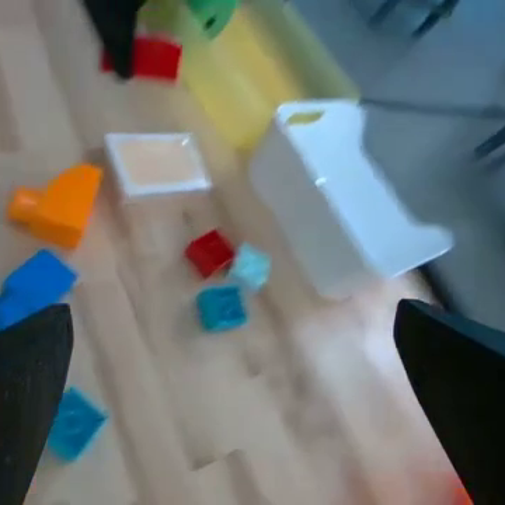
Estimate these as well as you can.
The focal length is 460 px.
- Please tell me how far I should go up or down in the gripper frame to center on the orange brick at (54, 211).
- 3.6cm down
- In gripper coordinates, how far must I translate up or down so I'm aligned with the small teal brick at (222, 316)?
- 12.5cm down
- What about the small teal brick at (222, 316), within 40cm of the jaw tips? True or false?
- true
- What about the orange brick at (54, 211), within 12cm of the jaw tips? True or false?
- false
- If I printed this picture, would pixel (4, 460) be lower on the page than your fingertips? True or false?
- true
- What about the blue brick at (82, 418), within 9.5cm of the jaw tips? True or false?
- false
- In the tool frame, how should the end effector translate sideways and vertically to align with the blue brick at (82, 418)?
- 8.6cm left; 14.2cm down
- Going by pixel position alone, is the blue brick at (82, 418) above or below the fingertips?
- below
